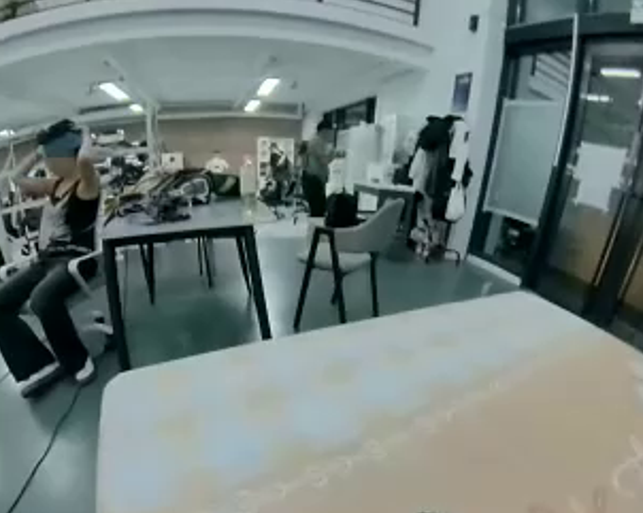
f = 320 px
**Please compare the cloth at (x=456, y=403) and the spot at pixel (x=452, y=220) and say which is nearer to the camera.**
The cloth at (x=456, y=403).

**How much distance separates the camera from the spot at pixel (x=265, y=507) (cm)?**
Around 15.5 cm.

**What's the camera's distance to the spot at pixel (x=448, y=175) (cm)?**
Around 329.5 cm.

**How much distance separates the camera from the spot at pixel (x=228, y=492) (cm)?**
Around 16.3 cm.

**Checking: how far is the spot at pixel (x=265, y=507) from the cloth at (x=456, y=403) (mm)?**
Around 198 mm.

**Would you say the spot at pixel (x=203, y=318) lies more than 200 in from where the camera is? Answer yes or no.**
No.

